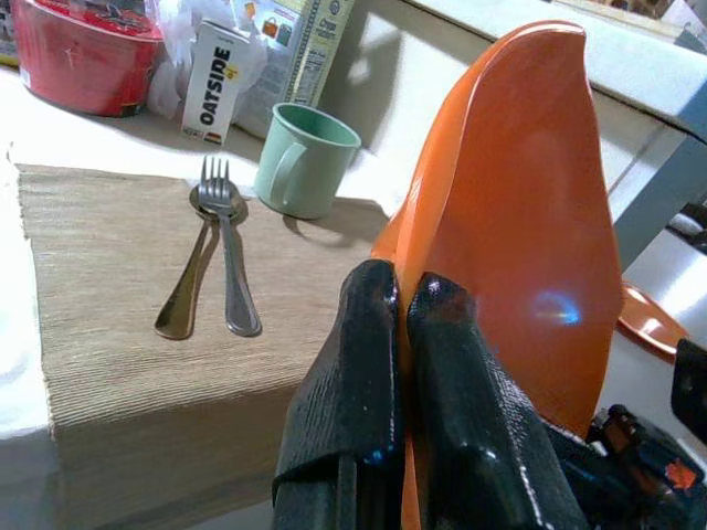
If you kept only the pixel columns with index below width / 2, would the oat drink carton at column 215, row 77 still be visible? yes
Would the horizontal pixel coordinate of the centre be smaller than that of the red tub at column 83, row 56? no
